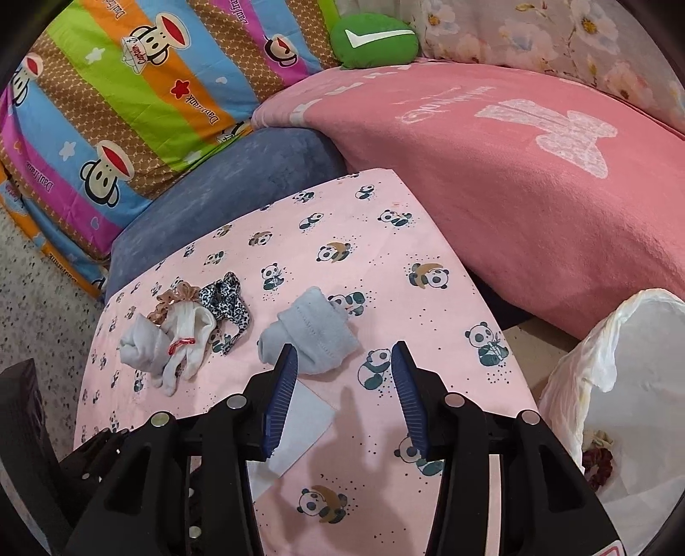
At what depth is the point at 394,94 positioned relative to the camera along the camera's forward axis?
0.438 metres

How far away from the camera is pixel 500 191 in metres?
0.273

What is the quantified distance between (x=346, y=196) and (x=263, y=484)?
32.6 centimetres

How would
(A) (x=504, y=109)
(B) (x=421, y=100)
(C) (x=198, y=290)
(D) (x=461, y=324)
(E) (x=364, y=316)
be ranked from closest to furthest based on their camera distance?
(D) (x=461, y=324) < (E) (x=364, y=316) < (C) (x=198, y=290) < (A) (x=504, y=109) < (B) (x=421, y=100)

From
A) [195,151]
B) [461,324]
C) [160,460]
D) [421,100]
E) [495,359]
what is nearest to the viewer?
[160,460]

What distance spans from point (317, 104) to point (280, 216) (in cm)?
40.6

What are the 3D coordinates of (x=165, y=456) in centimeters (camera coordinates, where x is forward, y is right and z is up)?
(5.0, -4.9, -4.7)

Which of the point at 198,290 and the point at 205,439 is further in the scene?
the point at 198,290

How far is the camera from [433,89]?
1.374ft

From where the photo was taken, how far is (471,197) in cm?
32.3

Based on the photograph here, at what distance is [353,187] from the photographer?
0.339 metres

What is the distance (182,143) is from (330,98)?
1.661ft

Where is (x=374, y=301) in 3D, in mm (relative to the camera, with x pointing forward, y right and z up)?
(221, 25, -11)

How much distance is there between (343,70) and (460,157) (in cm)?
86.3

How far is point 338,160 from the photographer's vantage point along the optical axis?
634 millimetres

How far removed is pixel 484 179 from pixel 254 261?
0.303 metres

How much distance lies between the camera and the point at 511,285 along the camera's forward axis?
0.337 metres

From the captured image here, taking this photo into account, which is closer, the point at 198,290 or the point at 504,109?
the point at 198,290

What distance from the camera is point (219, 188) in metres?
0.546

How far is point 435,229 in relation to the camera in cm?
25.4

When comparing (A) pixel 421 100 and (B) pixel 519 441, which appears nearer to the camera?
(B) pixel 519 441

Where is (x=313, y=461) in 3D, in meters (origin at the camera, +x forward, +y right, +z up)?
(0.155, -0.022, -0.120)

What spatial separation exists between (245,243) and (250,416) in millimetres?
293
